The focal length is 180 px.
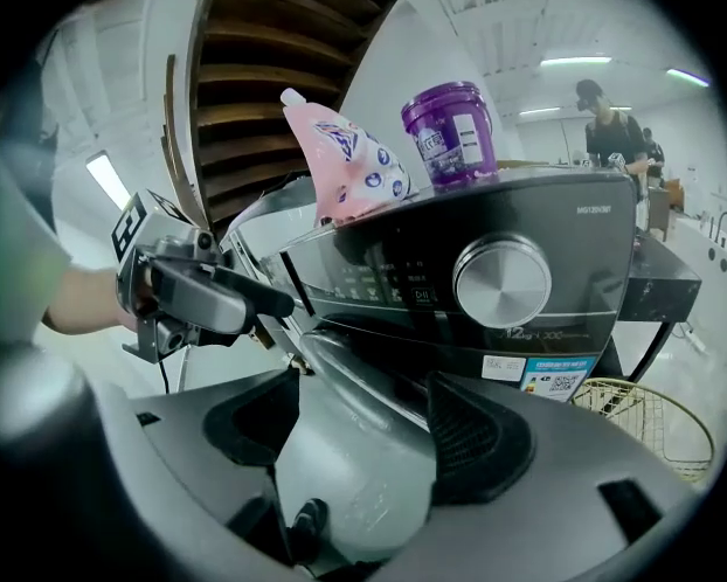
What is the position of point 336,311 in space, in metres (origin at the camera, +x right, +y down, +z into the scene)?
(-0.040, 0.030, 0.255)

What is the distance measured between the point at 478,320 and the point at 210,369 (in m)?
2.648

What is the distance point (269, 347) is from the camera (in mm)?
1631

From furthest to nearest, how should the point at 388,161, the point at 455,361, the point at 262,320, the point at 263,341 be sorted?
the point at 263,341 → the point at 262,320 → the point at 388,161 → the point at 455,361

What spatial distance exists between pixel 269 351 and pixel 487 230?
1.907m

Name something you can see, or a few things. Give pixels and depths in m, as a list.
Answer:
- silver dial (502, 278): 0.092 m

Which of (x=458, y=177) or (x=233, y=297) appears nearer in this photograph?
(x=233, y=297)

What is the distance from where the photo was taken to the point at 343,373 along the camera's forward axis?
25.2 centimetres

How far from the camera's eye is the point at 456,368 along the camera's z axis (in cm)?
16.7

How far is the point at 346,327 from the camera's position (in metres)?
0.263

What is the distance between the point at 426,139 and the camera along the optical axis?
0.823 ft

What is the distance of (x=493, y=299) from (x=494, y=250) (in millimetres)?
33

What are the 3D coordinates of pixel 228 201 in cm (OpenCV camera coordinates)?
(-120.6, -79.7, 125.1)

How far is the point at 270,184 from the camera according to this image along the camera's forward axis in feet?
4.918

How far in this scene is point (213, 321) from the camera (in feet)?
0.287

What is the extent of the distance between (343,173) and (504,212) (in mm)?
154

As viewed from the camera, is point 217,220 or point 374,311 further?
point 217,220

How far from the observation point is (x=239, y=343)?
1.973 m
